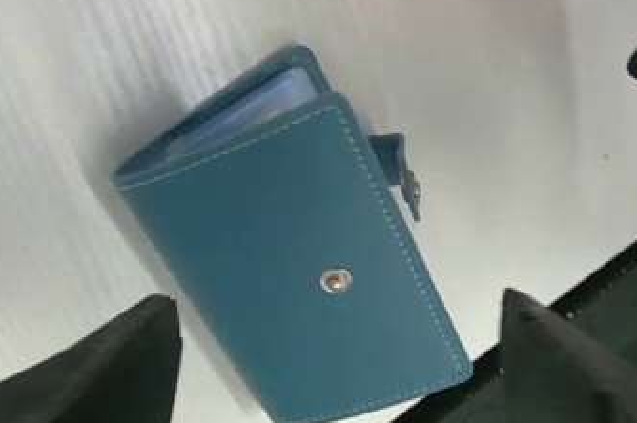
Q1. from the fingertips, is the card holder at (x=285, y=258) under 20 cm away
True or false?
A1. true

